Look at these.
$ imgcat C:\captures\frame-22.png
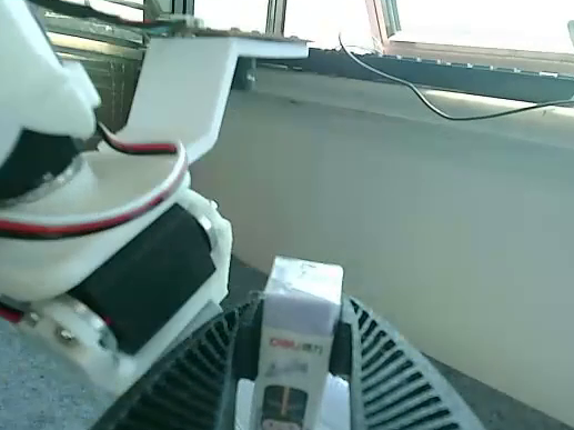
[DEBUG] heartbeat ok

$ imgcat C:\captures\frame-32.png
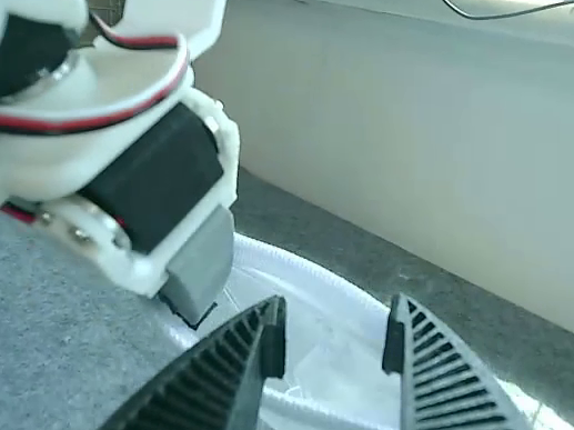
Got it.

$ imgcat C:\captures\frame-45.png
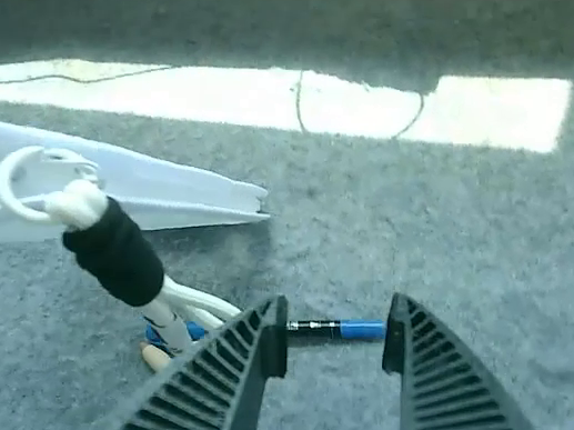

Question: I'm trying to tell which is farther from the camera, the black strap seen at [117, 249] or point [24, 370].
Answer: Point [24, 370] sits farther back.

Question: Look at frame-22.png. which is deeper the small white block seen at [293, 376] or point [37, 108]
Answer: My answer is the small white block seen at [293, 376].

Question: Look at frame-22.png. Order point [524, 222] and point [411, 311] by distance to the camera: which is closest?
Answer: Looks like point [524, 222].

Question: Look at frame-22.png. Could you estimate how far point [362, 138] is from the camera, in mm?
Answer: 531 millimeters from the camera.

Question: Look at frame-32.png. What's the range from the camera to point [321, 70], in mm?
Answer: That's 566 millimeters.

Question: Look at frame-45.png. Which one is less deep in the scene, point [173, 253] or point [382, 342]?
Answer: Point [382, 342] is nearer the lens.

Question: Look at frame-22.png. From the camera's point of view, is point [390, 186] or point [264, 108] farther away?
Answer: Probably point [264, 108].

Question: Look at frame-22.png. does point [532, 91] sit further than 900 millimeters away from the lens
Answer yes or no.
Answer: No.

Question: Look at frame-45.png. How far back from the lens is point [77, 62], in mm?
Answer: That's 463 millimeters.

